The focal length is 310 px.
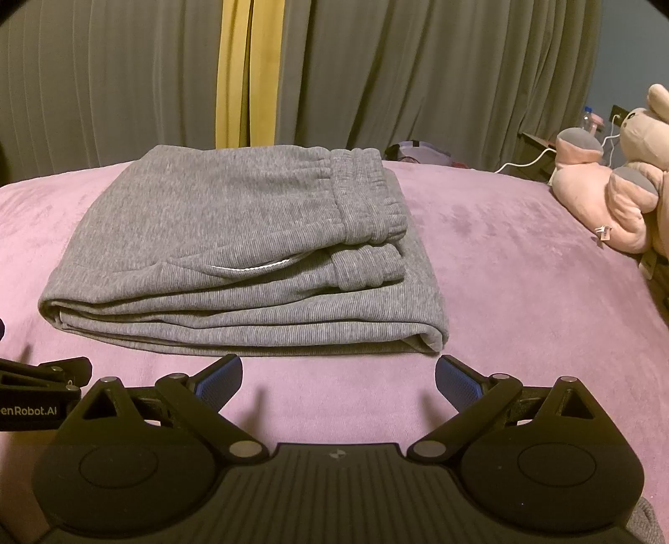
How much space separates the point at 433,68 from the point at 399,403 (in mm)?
1235

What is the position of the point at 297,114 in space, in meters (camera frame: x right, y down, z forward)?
(-0.156, -0.614, 0.991)

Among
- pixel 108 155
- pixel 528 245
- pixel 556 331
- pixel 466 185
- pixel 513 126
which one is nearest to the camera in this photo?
pixel 556 331

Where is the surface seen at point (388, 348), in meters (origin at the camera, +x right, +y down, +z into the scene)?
(0.035, 0.046, 0.219)

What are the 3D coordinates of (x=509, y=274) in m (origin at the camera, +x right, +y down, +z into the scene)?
(0.182, -0.012, 0.298)

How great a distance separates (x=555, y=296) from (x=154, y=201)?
426 millimetres

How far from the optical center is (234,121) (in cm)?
95.4

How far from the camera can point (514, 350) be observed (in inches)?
8.80

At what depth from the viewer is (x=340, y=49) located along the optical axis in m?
0.86

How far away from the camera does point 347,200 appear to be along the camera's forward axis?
9.03 inches

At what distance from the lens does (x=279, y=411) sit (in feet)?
0.59

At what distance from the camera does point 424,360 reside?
0.22 meters

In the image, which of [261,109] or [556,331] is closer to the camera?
[556,331]

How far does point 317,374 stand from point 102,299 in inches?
6.35

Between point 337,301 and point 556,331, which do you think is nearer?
point 337,301

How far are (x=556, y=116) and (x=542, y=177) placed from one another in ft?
1.38

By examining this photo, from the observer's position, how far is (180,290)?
183 mm

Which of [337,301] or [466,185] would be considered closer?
[337,301]

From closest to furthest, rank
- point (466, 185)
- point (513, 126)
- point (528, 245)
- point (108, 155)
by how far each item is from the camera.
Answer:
point (528, 245) → point (466, 185) → point (108, 155) → point (513, 126)

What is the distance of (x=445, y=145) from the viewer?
1.17 m

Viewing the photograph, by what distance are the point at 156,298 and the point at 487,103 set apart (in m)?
1.37

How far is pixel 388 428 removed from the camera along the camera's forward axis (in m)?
0.18

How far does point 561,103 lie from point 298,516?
1.66 m
